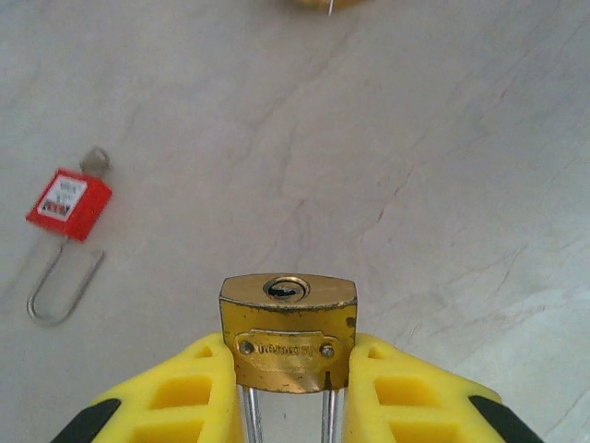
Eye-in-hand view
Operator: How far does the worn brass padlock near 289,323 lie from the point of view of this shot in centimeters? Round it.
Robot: About 8 centimeters
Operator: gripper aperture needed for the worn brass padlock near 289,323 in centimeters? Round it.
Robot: About 3 centimeters
